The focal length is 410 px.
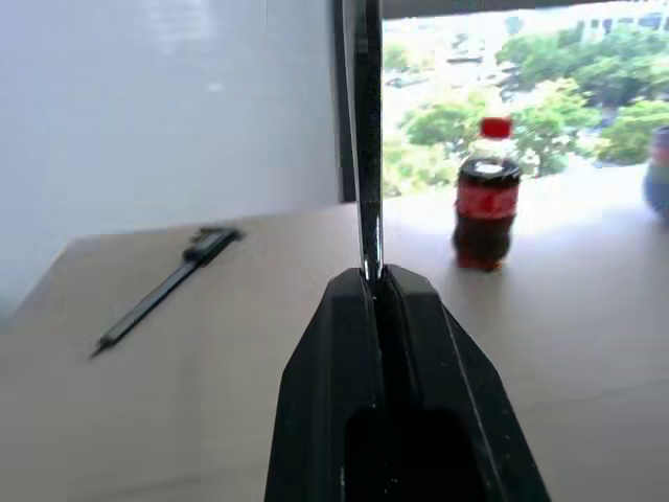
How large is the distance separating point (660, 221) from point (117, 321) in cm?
63.9

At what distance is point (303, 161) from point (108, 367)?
559 millimetres

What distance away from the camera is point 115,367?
34.2 cm

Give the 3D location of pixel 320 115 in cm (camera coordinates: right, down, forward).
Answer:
(-3.0, -27.0, 79.7)

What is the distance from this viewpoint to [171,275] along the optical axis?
460mm

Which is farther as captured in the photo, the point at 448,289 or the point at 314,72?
the point at 314,72

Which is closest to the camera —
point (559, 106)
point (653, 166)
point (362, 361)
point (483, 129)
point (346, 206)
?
point (362, 361)

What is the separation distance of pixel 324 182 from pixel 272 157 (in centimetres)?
11.5

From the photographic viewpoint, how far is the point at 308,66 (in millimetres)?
770

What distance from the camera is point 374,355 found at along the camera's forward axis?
2.50 inches

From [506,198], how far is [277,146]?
0.505 metres

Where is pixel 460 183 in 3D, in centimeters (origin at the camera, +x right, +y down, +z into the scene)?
(12.6, -7.1, 41.5)

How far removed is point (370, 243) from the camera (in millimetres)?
88

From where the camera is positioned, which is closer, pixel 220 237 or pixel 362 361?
pixel 362 361

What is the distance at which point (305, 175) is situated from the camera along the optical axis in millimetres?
816

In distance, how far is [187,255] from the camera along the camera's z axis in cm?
49.4

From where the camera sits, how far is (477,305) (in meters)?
0.381

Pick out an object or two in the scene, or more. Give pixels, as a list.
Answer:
- spoon [368,158]
